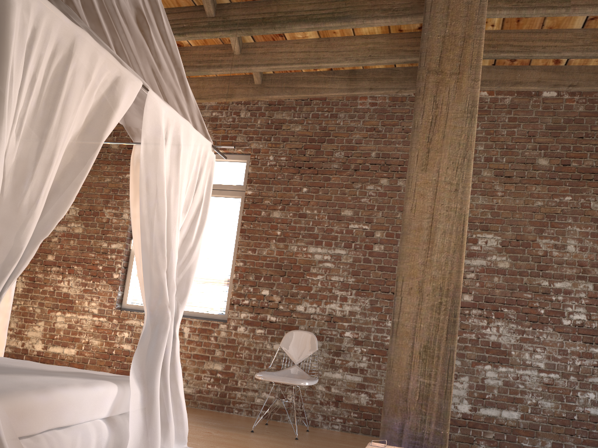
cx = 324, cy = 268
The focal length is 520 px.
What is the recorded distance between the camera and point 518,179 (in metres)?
4.80

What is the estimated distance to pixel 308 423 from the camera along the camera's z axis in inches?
193

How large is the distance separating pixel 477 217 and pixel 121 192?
3808mm

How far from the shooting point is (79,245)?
225 inches

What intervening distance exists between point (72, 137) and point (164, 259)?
93cm

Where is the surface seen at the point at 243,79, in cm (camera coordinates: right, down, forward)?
(-87, -202, 550)

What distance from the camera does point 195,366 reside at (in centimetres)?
524

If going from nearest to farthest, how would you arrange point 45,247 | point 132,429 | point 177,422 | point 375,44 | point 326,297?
1. point 132,429
2. point 177,422
3. point 375,44
4. point 326,297
5. point 45,247

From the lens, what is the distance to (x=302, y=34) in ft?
15.4

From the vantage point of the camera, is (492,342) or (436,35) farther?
(492,342)

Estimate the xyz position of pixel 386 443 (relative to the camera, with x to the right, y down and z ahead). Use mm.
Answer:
(269, 749, 2201)

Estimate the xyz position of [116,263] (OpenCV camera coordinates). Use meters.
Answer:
(-2.26, -0.05, 5.59)

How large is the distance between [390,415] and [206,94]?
4.49 meters

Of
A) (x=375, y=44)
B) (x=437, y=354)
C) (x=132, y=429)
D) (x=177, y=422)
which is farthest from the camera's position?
(x=375, y=44)

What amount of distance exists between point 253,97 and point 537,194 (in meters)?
3.02

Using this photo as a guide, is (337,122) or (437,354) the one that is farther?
(337,122)

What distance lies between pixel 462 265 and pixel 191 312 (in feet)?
12.4

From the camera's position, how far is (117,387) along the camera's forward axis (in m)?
2.97

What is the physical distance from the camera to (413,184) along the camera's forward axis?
2.33 meters

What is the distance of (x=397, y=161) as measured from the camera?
200 inches

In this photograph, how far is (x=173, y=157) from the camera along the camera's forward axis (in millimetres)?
3059

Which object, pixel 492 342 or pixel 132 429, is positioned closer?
pixel 132 429

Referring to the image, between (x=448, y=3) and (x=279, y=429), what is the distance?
11.8ft
